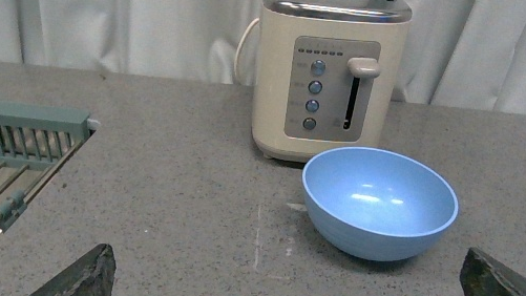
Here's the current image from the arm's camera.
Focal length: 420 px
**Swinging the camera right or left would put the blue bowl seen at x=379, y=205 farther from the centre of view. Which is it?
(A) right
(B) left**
(B) left

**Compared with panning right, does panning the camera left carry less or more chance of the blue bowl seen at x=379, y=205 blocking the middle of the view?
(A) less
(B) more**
(A) less

